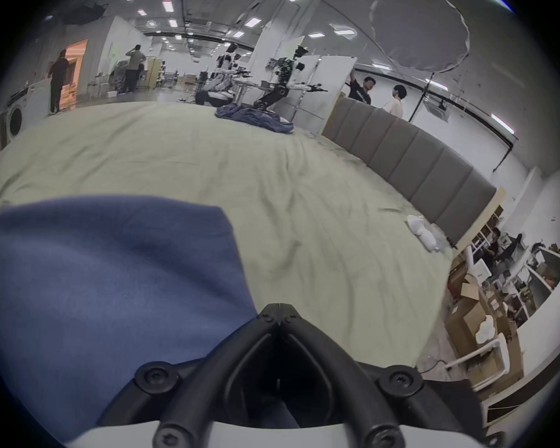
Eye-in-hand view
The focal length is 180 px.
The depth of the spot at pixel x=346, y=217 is 29 cm.
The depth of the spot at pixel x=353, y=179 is 52 cm.
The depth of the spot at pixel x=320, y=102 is 251 cm.
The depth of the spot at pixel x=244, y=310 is 11 cm.
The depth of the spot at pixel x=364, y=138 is 89 cm.
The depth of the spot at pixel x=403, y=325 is 15 cm.
